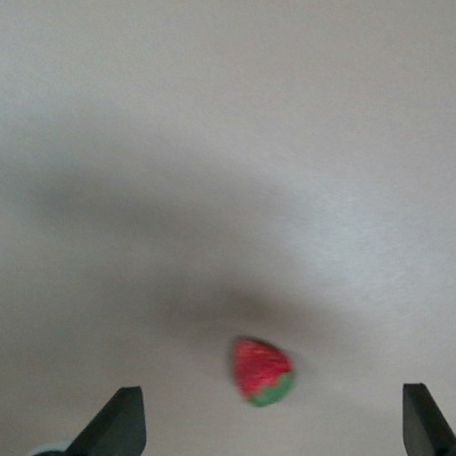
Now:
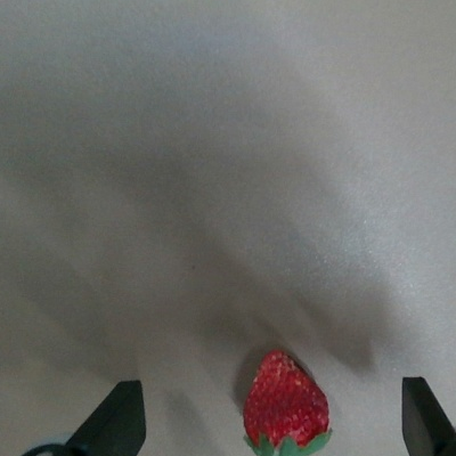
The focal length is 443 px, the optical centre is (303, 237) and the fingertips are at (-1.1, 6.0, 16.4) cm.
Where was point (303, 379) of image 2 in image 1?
[273, 354]
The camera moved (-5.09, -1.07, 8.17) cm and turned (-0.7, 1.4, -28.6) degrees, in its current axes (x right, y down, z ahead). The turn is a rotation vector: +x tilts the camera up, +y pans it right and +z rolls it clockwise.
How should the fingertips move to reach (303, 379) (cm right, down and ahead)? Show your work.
In image 1: (273, 354)
Lens distortion: small
With the camera's turn undone = (273, 354) rotated by (0.7, -1.4, 28.6) degrees = (212, 318)
Disparity in x = 212 - 303 = -91 px
Pixels from centre = 212 - 303 = -91 px
Depth = (focal length * move right - pixels from centre * move ahead) / disparity = (443 * (-5.09) - (-91) * 8.17) / (-91) = (-2254.87 - (-743.47)) / (-91) = -1511.4 / (-91) = 16.6 cm
Right of the camera = (x - centre x) * depth / focal length = (303 - 303) * 16.6 / 443 = 0.0 cm
Down from the camera = (y - centre y) * depth / focal length = (379 - 237) * 16.6 / 443 = 5.3 cm
From the fingertips = (right, down, depth) - fingertips = (0.0, 5.3, 16.6) - (-1.1, 6.0, 16.4) = (1.1, -0.7, 0.2) cm
Between the fingers? yes
